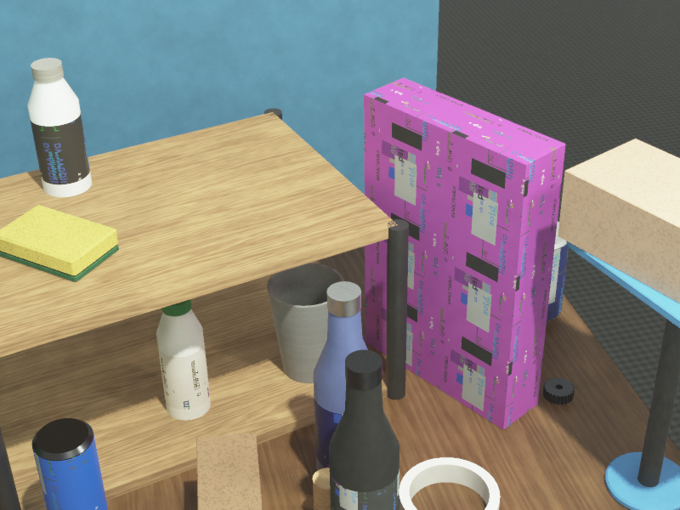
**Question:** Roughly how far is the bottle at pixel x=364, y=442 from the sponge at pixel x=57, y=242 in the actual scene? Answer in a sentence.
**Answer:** distance from the bottle at pixel x=364, y=442 to the sponge at pixel x=57, y=242 is roughly 34.8 cm

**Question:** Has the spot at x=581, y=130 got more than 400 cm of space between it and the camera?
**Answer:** No

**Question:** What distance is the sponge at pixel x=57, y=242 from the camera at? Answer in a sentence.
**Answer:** By my estimate, the sponge at pixel x=57, y=242 is 101.8 cm from the camera.

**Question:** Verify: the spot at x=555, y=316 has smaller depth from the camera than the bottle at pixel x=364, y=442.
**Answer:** No

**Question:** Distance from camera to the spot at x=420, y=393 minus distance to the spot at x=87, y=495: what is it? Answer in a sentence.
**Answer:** The depth of the spot at x=420, y=393 minus the depth of the spot at x=87, y=495 comes out to 22.8 cm.

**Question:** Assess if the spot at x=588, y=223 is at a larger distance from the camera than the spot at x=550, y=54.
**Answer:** No

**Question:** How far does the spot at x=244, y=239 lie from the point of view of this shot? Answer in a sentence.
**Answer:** The z-distance from the camera to the spot at x=244, y=239 is 106.2 cm.

